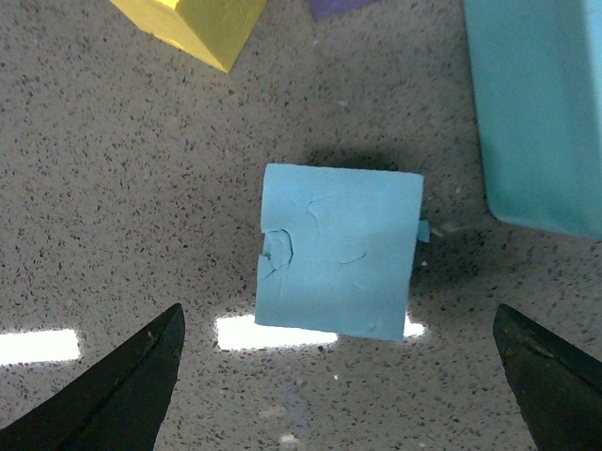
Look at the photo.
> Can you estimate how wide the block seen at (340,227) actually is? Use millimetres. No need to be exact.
53 millimeters
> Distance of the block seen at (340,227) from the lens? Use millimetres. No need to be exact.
134 millimeters
